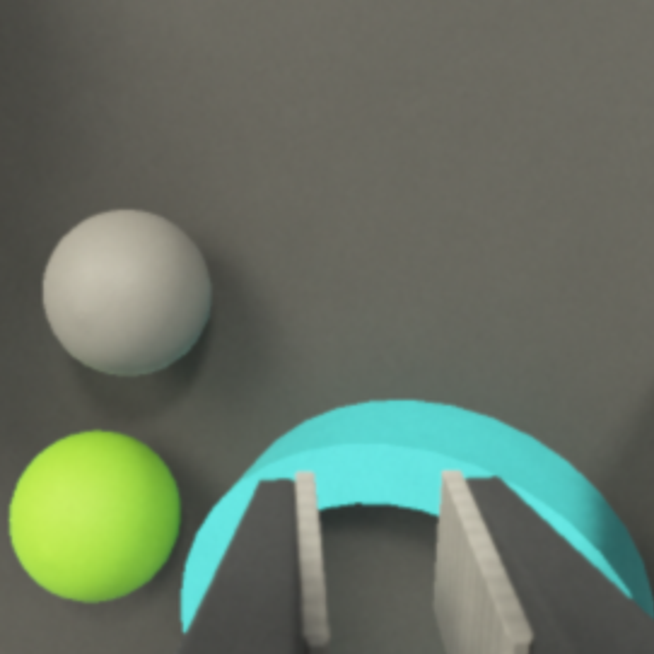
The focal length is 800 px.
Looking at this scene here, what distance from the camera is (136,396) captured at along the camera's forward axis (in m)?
0.200

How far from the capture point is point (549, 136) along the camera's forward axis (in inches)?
6.06

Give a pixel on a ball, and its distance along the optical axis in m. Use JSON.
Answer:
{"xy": [126, 293], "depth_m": 0.153}

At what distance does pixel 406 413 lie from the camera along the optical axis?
17.0cm

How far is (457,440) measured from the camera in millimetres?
159

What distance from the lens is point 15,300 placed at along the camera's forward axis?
20.3 centimetres

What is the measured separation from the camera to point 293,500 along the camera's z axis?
0.075 meters

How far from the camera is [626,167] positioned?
0.152m
